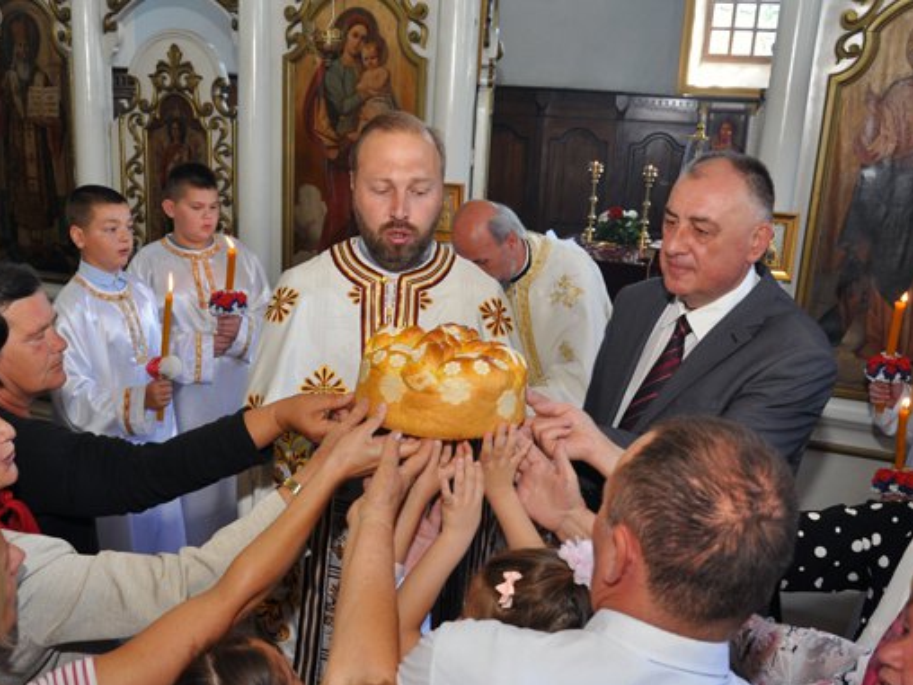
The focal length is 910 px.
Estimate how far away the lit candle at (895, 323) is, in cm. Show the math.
Edge pixels: (904, 291), (890, 355)
True size ≈ 27.3 cm
Size in pixels = √((904 − 890)² + (355 − 291)²) = 66 px
Depth = focal length × true size ÷ size in pixels = 910 × 27.3 ÷ 66 = 376.4 cm
